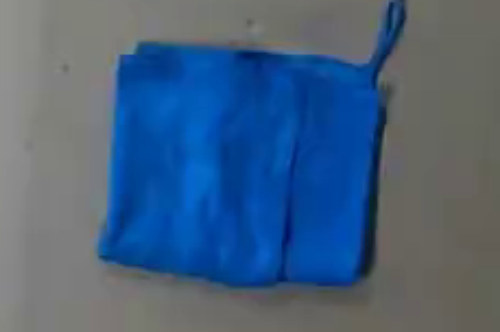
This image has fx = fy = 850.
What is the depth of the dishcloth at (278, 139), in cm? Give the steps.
True span ≈ 17.6 cm
Edge pixels: (111, 124), (379, 148)
Span in pixels = √((379 - 111)² + (148 - 124)²) = 269 px
Distance = focal length × true span / span in pixels = 850 × 17.6 / 269 = 55.6 cm
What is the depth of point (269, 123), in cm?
54.9
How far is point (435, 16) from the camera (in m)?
0.545
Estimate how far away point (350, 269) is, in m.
0.558
